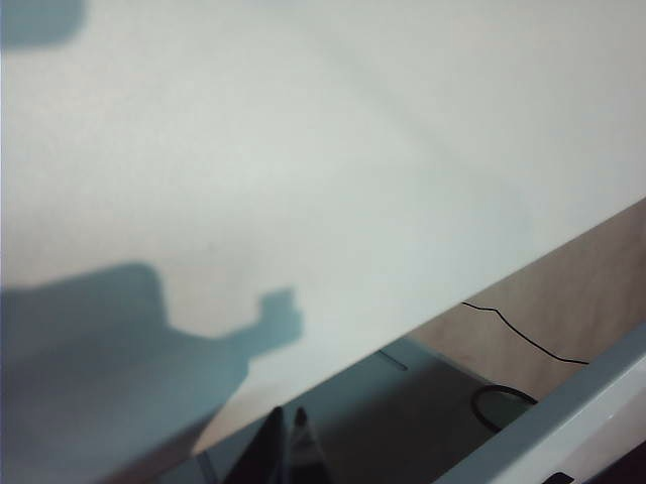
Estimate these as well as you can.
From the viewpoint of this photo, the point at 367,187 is 133 mm away.
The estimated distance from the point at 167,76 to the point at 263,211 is 38 mm.
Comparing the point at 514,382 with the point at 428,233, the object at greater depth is the point at 514,382.
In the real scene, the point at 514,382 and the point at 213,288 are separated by 1321 mm, point to point.
